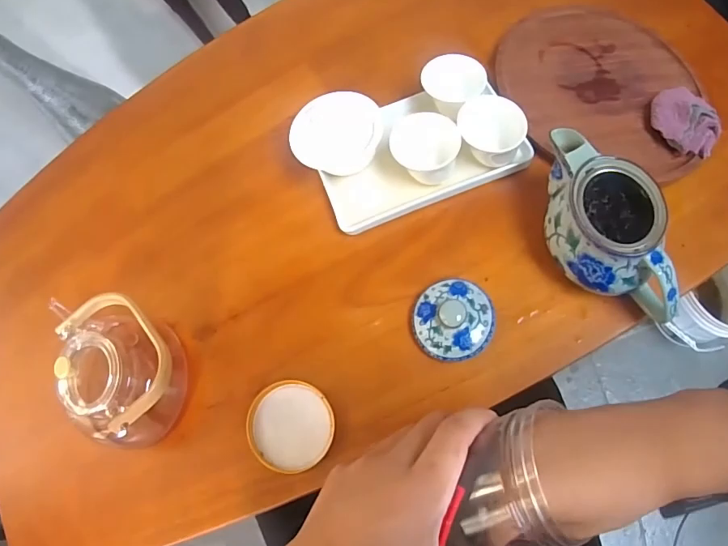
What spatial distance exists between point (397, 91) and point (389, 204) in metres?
0.145

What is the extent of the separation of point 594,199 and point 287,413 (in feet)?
1.095

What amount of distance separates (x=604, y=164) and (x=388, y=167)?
0.677 ft

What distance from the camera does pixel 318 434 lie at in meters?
0.424

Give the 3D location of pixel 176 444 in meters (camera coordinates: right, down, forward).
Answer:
(-0.191, 0.176, 0.466)

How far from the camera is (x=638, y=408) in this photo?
218 millimetres

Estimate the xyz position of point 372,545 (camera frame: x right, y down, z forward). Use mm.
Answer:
(8, 132, 219)

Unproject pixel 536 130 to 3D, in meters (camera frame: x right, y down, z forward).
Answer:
(0.176, -0.146, 0.468)

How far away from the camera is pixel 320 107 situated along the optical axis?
46.7 cm

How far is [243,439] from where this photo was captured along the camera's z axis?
447 mm

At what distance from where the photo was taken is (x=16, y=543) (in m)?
0.458

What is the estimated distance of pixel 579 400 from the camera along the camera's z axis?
106.0 cm

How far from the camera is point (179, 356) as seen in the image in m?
0.449

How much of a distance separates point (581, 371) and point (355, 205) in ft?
2.769

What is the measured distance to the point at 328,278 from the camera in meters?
0.476

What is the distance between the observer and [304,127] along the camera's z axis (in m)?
0.470
